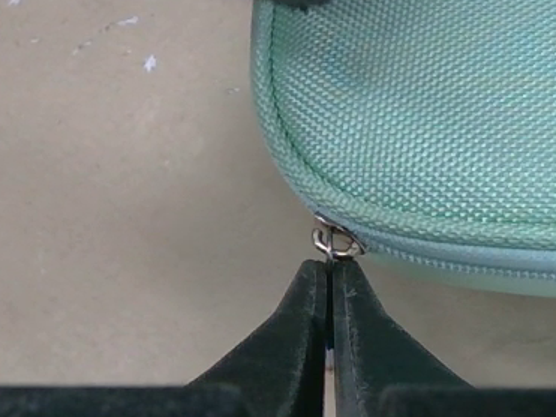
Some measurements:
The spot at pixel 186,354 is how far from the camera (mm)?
240 millimetres
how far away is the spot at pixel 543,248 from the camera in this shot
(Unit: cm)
11.8 centimetres
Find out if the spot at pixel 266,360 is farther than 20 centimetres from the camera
no
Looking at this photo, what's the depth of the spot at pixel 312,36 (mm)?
138 millimetres
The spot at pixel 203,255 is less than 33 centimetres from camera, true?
yes
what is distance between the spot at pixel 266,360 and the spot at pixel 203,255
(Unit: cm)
16.0 centimetres
